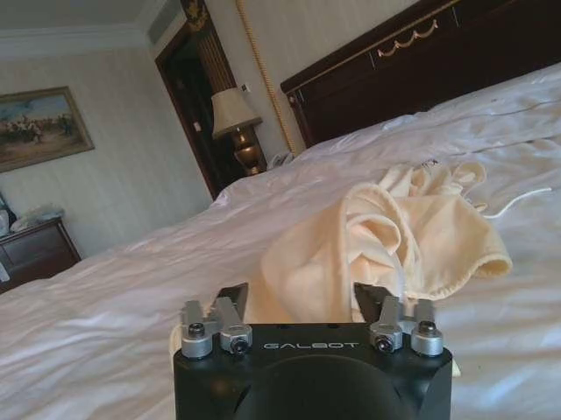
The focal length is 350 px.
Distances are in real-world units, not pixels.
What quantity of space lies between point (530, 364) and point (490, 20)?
5.983 ft

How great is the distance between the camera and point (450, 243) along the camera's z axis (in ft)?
1.210

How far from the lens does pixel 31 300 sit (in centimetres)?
103.1

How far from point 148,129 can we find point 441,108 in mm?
3110

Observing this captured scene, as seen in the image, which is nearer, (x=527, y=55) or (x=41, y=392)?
(x=41, y=392)

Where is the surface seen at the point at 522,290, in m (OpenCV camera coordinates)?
(0.214, 0.068, 0.304)

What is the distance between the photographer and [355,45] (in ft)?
6.720

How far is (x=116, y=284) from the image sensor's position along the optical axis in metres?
0.817

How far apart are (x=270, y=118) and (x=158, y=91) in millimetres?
1683

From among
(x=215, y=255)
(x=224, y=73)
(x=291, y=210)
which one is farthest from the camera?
(x=224, y=73)

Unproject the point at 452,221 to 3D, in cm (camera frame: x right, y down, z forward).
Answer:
(18.9, 0.8, 38.2)

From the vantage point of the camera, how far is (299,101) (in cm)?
253.1

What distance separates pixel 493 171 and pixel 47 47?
390.5 centimetres

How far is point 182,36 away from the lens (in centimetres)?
327.4

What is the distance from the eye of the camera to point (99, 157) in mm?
3389

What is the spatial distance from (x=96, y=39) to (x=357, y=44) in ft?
9.262

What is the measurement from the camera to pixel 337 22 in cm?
212.9

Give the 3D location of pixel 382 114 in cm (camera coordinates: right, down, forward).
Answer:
(61.7, -61.5, 211.5)

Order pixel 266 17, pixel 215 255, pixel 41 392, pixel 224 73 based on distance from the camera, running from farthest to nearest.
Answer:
1. pixel 224 73
2. pixel 266 17
3. pixel 215 255
4. pixel 41 392

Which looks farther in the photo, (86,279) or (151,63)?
(151,63)

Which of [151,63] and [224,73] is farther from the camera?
[151,63]

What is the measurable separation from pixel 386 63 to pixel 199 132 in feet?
7.940

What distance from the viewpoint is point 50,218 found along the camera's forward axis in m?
2.675
